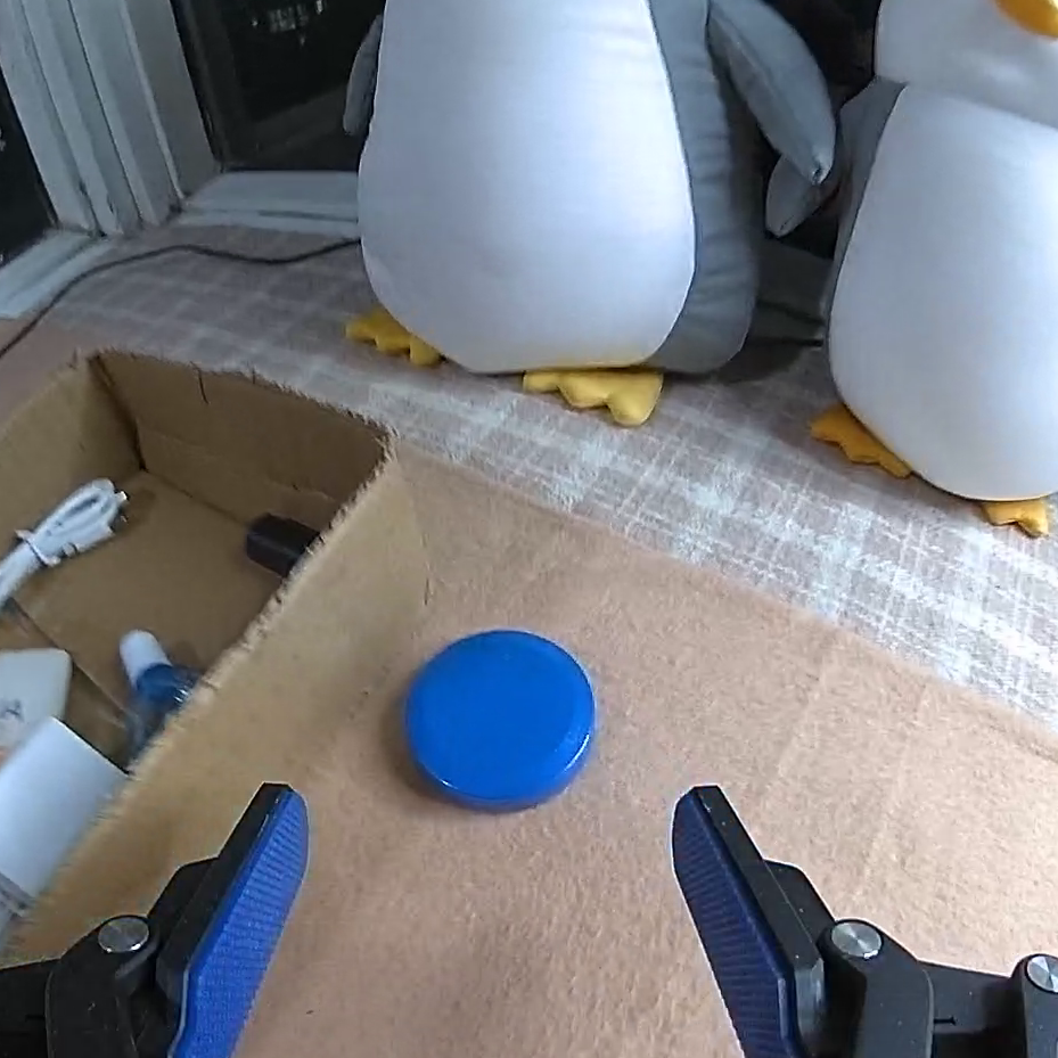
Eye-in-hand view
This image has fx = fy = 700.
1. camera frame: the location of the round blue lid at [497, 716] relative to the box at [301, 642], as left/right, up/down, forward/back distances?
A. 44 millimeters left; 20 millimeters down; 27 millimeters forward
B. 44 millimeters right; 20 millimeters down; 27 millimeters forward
B
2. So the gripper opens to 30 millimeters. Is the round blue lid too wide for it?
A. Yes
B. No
A
